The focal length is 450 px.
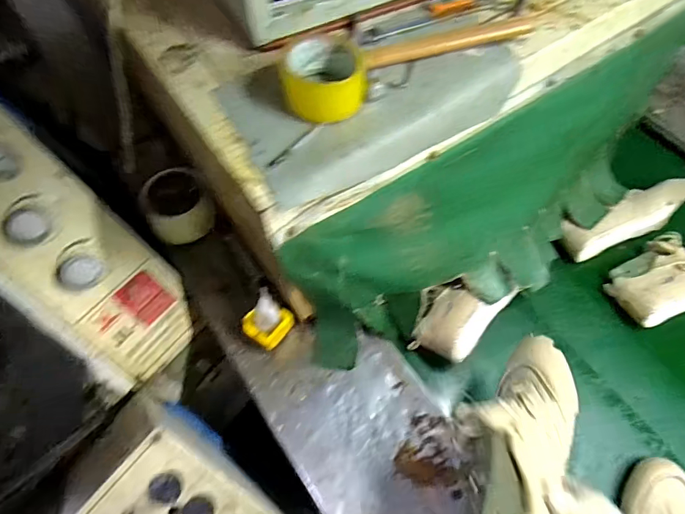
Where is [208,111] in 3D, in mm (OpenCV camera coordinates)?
(-158, -173, 545)

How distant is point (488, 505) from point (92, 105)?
1.46m

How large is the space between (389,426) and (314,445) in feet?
0.38

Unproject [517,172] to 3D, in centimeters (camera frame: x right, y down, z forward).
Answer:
(27.9, -13.5, 71.6)

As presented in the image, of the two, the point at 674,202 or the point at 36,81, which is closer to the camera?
the point at 674,202

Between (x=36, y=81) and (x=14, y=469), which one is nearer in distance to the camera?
(x=14, y=469)

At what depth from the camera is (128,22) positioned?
617 millimetres

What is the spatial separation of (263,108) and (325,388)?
1.432 feet

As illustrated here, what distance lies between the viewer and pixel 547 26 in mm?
592

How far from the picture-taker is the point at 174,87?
1.873 feet

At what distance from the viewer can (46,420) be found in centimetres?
69.9

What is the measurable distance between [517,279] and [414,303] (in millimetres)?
173

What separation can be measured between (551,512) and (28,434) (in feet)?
2.32

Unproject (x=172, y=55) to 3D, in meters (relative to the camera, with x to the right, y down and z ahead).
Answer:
(-0.217, -0.258, 0.589)

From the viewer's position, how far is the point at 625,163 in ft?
3.48

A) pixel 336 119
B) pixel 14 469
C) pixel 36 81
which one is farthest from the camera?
pixel 36 81

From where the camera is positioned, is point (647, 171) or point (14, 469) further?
point (647, 171)

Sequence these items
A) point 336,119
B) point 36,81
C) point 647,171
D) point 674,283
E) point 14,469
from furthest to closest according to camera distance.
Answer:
point 36,81 > point 647,171 > point 674,283 > point 14,469 > point 336,119

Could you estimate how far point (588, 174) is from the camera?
0.83 metres

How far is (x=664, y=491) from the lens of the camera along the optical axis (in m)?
0.64

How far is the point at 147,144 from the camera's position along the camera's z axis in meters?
0.89

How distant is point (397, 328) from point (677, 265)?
1.682 ft

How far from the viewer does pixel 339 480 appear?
2.180 feet
